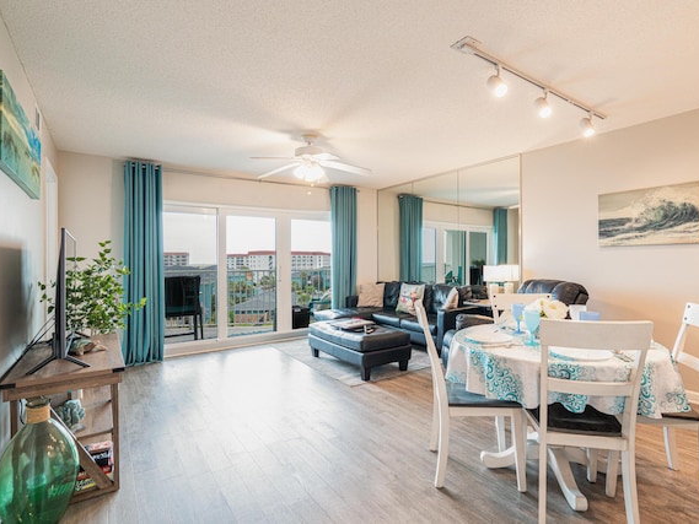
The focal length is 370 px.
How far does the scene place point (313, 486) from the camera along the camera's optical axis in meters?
2.06

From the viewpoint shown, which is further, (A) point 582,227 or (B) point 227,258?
(B) point 227,258

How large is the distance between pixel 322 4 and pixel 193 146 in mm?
2850

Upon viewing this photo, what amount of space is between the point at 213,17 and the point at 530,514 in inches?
119

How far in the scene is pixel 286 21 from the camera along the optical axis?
1996mm

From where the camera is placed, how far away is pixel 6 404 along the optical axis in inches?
80.7

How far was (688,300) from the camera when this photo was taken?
3.16m

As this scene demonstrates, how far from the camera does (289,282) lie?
599cm

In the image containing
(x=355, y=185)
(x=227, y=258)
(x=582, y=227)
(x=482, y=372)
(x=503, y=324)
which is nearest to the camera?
(x=482, y=372)

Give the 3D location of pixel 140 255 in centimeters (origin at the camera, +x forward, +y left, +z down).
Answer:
(465, 259, -8)

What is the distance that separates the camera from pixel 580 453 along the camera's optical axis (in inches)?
85.4

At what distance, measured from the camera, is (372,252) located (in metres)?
6.79

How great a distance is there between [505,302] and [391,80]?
191cm

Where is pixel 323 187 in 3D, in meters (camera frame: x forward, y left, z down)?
(6.29, 0.43, -1.28)

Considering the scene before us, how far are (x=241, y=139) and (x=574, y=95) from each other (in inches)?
123

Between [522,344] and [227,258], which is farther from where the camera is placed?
[227,258]

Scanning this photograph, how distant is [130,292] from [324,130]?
311 centimetres

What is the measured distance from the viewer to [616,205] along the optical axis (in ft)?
11.8

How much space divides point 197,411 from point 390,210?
15.6 ft

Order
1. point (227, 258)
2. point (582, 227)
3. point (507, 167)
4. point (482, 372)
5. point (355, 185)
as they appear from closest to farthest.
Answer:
point (482, 372) → point (582, 227) → point (507, 167) → point (227, 258) → point (355, 185)

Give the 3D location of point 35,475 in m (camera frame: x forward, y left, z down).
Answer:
(1.65, 1.38, 0.94)

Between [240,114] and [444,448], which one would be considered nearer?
[444,448]

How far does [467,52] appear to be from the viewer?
2.23 m
